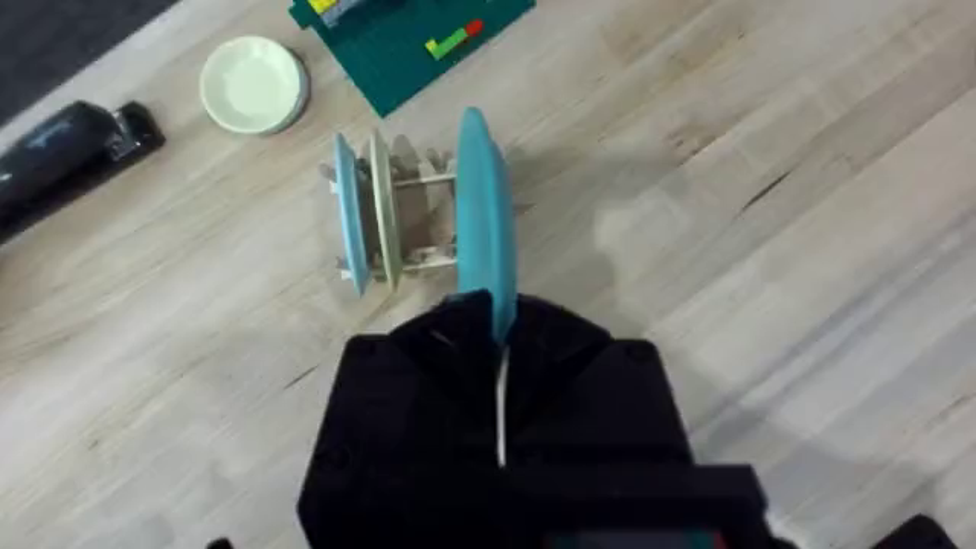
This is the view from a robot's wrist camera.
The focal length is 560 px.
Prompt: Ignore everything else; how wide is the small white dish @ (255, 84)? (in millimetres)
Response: 86 millimetres

